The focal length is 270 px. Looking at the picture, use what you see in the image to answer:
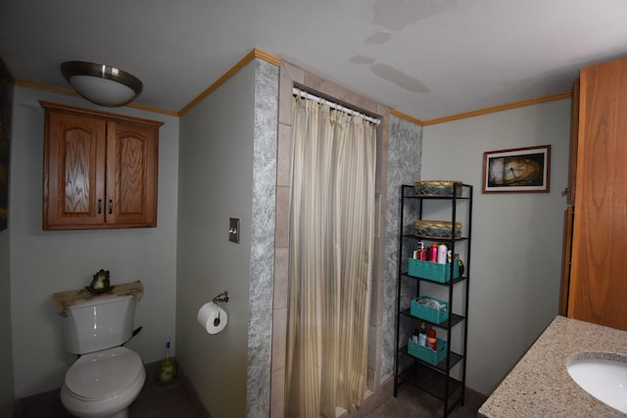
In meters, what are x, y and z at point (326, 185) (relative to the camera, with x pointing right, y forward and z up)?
(0.09, 1.77, 0.16)

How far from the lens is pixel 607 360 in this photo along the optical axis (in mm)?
1072

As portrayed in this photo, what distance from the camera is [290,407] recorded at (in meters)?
1.70

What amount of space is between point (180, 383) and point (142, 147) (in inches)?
80.0

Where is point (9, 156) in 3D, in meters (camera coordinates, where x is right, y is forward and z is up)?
(-2.00, 1.74, 0.35)

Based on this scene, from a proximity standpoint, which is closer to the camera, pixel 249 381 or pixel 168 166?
pixel 249 381

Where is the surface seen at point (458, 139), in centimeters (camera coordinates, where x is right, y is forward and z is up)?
(125, 230, 60)

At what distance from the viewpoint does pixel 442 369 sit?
6.81 feet

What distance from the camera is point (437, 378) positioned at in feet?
7.90

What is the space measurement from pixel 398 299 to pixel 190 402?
1.87 m

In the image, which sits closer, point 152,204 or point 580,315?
point 580,315

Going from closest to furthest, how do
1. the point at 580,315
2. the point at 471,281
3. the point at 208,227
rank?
the point at 580,315 < the point at 208,227 < the point at 471,281

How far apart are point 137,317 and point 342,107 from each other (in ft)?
8.02

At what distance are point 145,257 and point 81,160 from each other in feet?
3.02

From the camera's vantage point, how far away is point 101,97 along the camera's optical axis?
1.57 metres

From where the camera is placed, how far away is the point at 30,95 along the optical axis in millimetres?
1861

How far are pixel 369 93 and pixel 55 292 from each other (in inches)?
108

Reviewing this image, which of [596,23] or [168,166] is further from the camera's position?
[168,166]

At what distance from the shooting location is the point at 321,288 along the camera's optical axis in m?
1.74

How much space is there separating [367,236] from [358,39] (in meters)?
1.28

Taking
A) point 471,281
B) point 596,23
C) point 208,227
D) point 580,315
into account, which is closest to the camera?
point 596,23

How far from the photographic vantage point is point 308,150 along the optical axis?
5.46ft

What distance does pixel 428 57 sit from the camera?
1.41m
